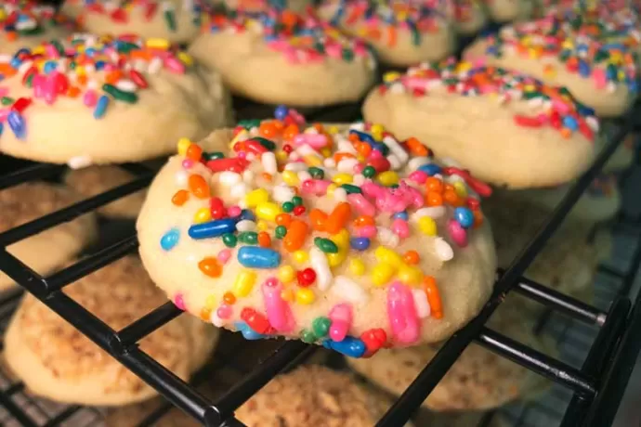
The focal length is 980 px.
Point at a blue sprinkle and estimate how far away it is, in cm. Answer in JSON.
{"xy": [212, 228], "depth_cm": 14.3}
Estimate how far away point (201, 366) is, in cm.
18.2
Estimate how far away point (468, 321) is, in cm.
14.8
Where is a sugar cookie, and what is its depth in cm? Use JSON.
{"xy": [319, 236], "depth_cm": 14.4}
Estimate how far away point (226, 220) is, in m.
0.144
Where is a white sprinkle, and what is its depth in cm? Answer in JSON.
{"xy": [320, 268], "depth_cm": 14.0}
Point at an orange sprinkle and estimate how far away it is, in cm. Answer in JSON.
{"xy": [433, 296], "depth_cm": 14.2}
